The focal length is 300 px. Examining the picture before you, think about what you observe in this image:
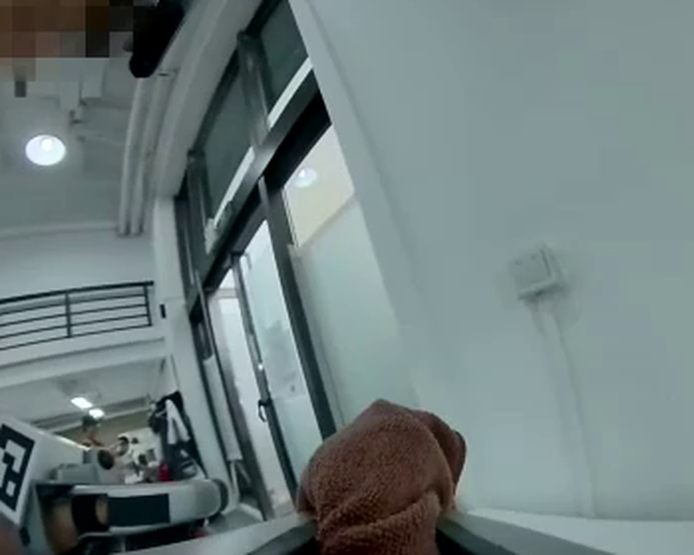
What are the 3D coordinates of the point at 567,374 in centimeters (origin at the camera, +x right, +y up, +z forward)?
(42.3, -16.5, 46.7)

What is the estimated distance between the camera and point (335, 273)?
5.199 ft

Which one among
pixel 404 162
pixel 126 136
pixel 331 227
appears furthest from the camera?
pixel 126 136

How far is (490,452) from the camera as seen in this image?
56.4cm

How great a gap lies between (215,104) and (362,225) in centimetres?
317.1

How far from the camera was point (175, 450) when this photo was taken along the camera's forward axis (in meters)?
2.854

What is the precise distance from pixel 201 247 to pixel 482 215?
3234mm

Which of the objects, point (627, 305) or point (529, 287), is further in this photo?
point (529, 287)

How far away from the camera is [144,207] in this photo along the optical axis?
473.0cm

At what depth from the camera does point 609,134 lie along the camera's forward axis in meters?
0.435

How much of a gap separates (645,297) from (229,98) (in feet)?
12.422

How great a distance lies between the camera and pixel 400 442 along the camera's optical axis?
3.45 inches

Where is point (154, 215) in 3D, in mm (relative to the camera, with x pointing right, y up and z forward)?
(-2985, 1082, 4447)

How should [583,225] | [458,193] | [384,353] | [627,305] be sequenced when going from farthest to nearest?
[384,353]
[458,193]
[583,225]
[627,305]

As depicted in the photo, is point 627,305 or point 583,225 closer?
point 627,305

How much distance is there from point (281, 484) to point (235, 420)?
2.609 feet

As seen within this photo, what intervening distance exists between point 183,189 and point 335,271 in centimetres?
402.9

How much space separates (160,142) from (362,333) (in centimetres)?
419.7

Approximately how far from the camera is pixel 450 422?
63.3 centimetres

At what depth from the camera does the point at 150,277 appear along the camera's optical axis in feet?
15.455

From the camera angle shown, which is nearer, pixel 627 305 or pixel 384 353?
pixel 627 305

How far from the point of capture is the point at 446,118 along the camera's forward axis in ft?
2.355

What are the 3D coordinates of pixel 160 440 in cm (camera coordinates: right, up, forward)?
(-234.8, -184.0, 299.8)
